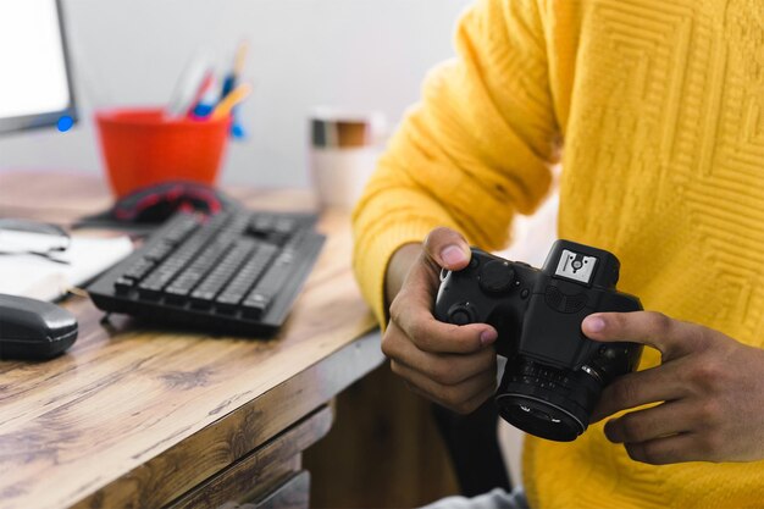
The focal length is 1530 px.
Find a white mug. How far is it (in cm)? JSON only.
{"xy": [343, 154], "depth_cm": 165.5}
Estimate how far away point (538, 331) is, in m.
1.04
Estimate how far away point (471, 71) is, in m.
1.27
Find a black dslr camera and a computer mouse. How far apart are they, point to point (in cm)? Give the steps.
Black dslr camera: pixel (544, 331), depth ≈ 103.7 cm
Computer mouse: pixel (170, 202), depth ≈ 153.0 cm
Gap across the image ≈ 33.9 cm
Depth gap = 153.0 - 103.7 = 49.3 cm
Straight-line distance = √(gap across the image² + depth gap²) = √(33.9² + 49.3²) = 59.8 cm
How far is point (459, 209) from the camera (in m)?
1.28
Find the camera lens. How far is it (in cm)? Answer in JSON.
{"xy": [547, 399], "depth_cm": 102.0}
